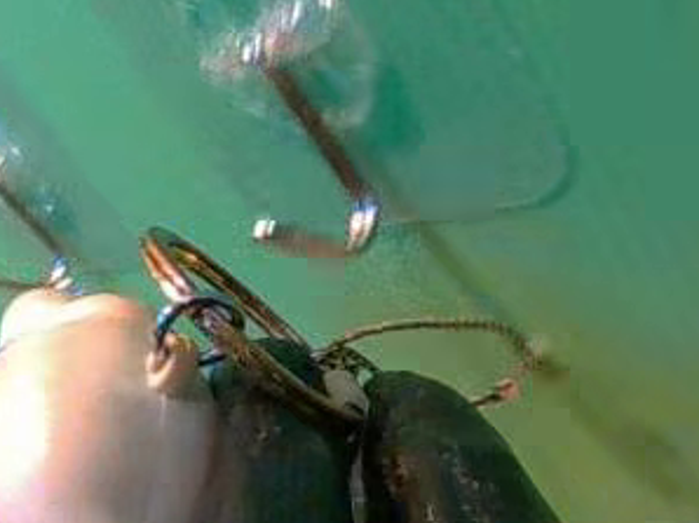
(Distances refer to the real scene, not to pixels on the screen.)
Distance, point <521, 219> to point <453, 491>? The distance from point <521, 219> to point <453, 491> is 4.2 cm.
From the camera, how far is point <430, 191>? The depth of point <430, 191> is 11.1 cm.
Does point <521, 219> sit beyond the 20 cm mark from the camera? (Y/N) N
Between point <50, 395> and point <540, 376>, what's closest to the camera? Comparing point <50, 395> and point <540, 376>, the smaller distance from the camera belongs to point <50, 395>.
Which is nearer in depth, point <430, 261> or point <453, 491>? Looking at point <430, 261> and point <453, 491>, the camera sits closer to point <453, 491>.
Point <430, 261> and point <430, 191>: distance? In the real scene, point <430, 261> and point <430, 191> are separated by 1.2 cm, point to point.
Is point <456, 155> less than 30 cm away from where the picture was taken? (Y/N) Y
